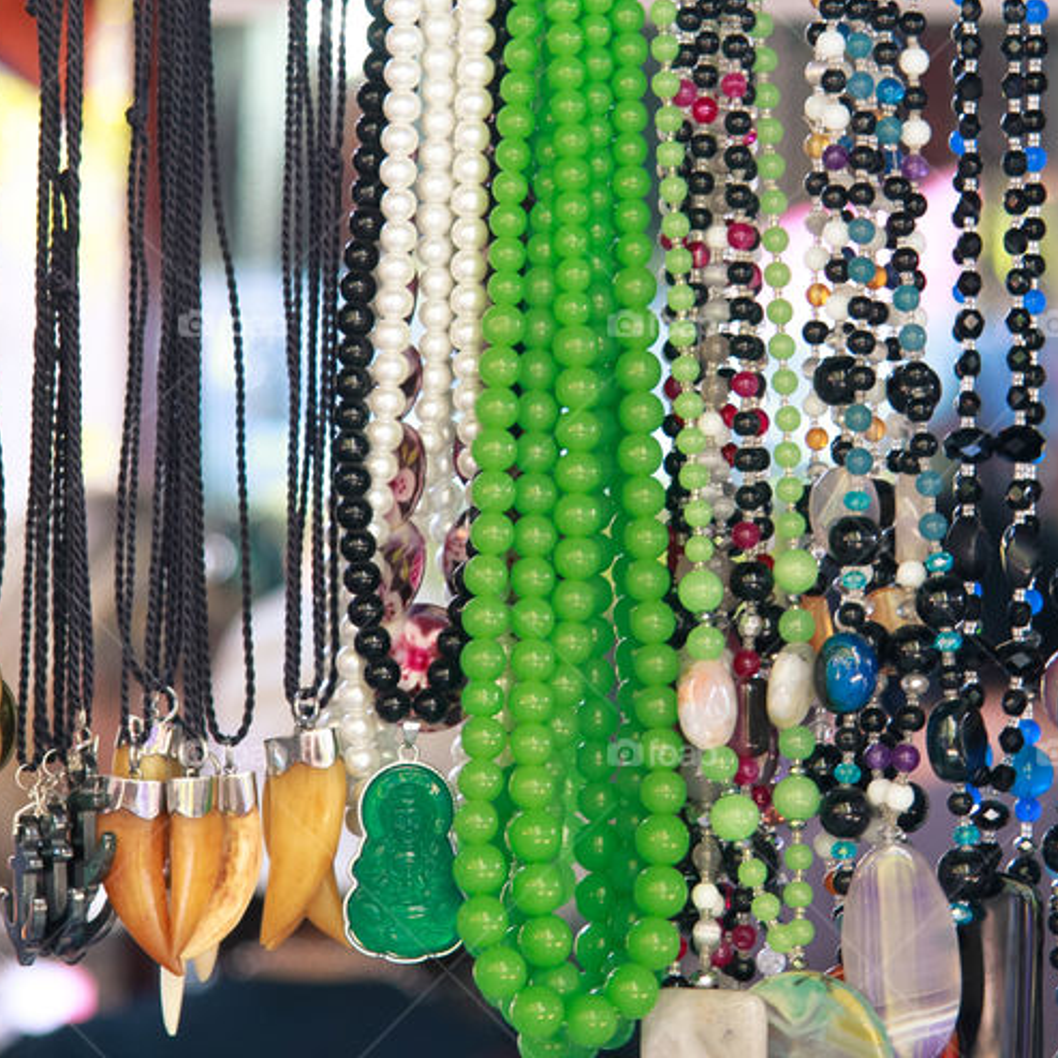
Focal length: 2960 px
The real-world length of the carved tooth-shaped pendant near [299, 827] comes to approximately 6.8cm.
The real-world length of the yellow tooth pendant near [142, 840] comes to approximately 7.4cm.
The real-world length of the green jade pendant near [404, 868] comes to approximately 6.3cm.
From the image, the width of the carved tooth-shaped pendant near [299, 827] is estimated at 2.5cm.
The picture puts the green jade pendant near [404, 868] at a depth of 92.6cm.
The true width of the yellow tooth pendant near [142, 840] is 2.1cm.
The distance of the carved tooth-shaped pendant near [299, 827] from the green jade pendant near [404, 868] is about 3.7cm.
